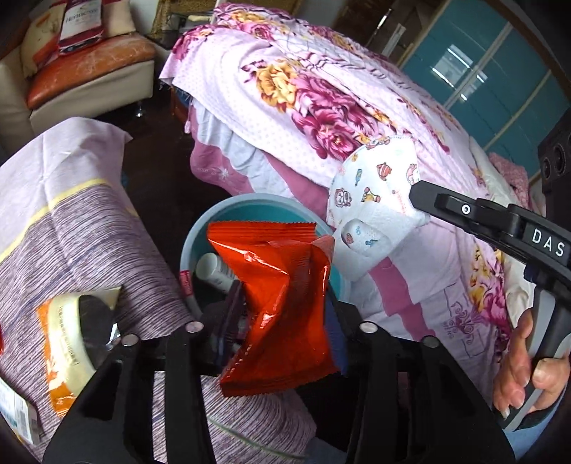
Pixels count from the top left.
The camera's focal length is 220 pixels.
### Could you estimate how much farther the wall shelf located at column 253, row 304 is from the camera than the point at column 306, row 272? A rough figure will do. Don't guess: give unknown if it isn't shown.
unknown

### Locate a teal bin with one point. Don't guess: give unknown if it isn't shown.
column 250, row 211

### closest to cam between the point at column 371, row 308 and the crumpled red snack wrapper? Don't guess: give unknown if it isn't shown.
the crumpled red snack wrapper

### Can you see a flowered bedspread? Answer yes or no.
yes

